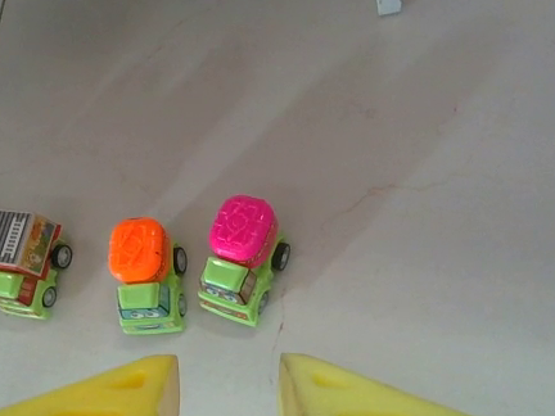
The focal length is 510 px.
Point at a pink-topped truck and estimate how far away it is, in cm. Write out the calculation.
Location: (248, 244)
Opposite edges: (225, 318), (264, 201)
Apparent size = sqrt((264 - 225)^2 + (318 - 201)^2) = 123 px
Physical size ≈ 5.5 cm
Distance from the camera = focal length * physical size / apparent size = 510 * 5.5 / 123 = 22.8 cm
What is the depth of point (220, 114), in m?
0.281
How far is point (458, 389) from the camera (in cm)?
19.4
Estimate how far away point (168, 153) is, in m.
0.282
